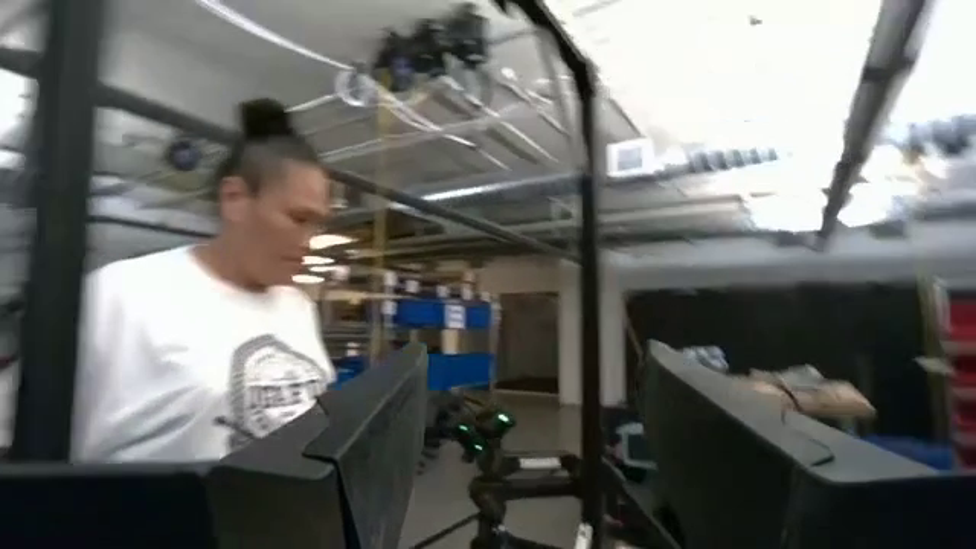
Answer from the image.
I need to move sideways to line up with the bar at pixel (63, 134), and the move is 10.0in left.
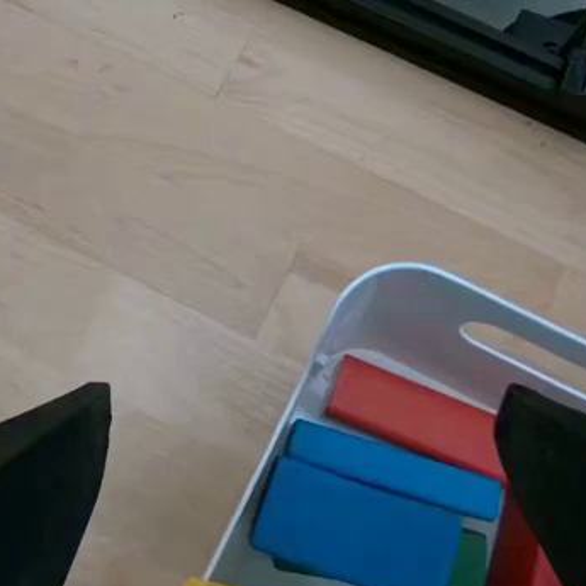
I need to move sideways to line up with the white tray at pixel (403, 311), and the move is 1.5in right.
